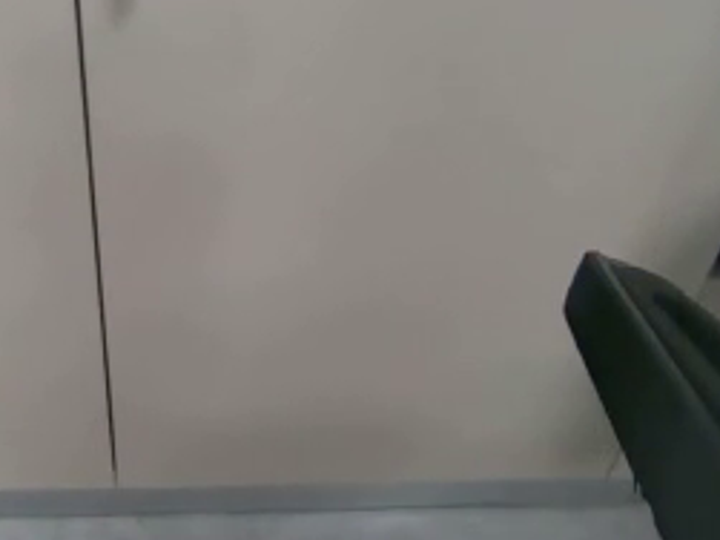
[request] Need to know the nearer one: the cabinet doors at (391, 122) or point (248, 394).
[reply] The cabinet doors at (391, 122).
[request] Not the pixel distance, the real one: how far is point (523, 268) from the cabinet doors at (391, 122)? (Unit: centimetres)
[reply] Roughly 15.5 centimetres.
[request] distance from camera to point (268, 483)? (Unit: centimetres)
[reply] Roughly 75.9 centimetres.
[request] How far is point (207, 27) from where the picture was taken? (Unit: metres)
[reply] Roughly 0.496 metres.
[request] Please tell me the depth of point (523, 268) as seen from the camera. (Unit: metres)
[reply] Roughly 0.655 metres.
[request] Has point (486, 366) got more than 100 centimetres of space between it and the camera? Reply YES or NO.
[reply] NO.
